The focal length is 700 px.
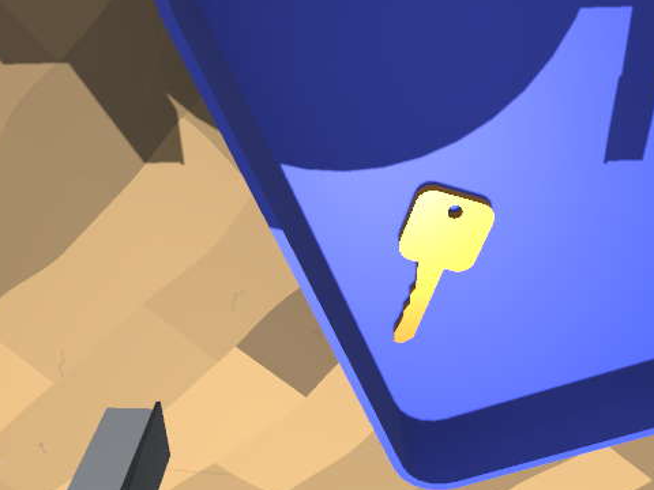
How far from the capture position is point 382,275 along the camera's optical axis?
0.191 metres

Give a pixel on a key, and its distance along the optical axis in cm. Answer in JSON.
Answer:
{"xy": [439, 245], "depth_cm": 18.2}

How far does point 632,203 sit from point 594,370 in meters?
0.056

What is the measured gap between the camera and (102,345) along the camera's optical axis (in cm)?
20.9

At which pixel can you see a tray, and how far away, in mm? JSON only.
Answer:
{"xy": [512, 113], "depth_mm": 167}

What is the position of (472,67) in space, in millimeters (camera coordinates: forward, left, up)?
(161, -34, 41)

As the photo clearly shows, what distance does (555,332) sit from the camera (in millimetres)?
200

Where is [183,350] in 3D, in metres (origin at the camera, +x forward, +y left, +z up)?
(0.210, 0.042, -0.031)

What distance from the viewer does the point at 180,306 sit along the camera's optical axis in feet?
0.662

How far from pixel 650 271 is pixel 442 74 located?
0.082 metres

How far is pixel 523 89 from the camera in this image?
0.536 feet

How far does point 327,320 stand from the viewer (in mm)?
173

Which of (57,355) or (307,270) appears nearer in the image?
(307,270)

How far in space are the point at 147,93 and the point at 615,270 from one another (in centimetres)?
13.0

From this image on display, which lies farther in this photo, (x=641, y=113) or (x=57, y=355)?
(x=57, y=355)

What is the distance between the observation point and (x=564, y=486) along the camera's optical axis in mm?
237

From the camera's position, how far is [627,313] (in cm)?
19.6

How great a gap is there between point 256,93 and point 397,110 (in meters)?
0.033
